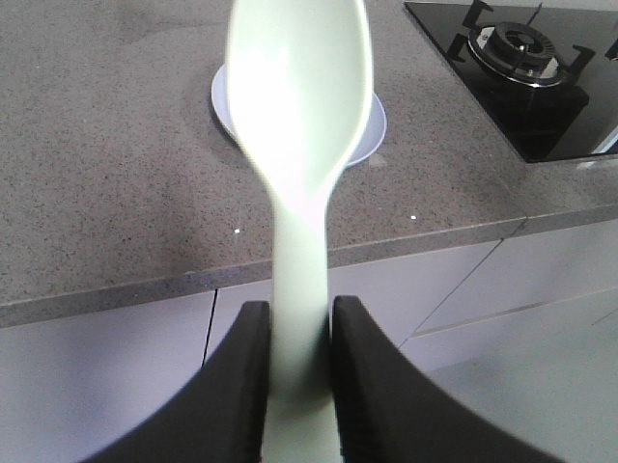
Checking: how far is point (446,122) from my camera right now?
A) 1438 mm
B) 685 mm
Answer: B
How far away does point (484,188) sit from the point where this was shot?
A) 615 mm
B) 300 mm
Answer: A
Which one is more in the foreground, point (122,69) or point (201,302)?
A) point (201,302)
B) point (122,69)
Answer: A
